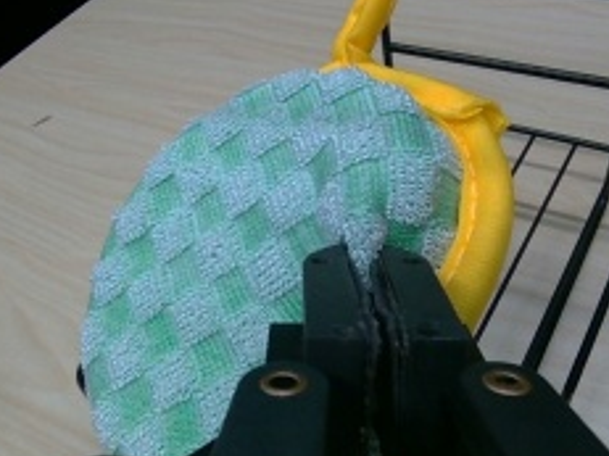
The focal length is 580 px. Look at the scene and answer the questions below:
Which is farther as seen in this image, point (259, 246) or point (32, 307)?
point (32, 307)

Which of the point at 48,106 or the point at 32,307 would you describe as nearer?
the point at 32,307

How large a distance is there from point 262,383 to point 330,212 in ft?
0.15

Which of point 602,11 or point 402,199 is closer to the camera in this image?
point 402,199

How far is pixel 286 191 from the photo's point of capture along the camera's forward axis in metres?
0.12

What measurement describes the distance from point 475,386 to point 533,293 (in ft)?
0.61

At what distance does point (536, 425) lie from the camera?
0.06 meters

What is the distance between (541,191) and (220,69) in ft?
0.79

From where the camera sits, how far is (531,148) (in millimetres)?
293

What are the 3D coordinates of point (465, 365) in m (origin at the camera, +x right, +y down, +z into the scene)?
(0.021, 0.018, 0.074)

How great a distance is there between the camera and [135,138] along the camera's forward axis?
1.250ft

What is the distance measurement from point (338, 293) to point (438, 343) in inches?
0.72

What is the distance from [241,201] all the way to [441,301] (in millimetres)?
58

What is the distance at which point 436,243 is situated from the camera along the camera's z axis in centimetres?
11.2

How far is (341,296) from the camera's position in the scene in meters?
0.09

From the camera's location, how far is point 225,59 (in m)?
0.42

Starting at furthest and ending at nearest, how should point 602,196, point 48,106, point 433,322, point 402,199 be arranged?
point 48,106
point 602,196
point 402,199
point 433,322

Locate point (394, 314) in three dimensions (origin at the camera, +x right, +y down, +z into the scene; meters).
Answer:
(0.013, 0.013, 0.084)

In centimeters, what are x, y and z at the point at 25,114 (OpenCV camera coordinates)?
(-21.0, -8.5, 43.6)

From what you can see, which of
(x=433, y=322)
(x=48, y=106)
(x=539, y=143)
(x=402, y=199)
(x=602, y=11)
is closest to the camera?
(x=433, y=322)

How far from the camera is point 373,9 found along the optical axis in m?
0.17

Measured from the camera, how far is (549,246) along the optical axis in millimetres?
252
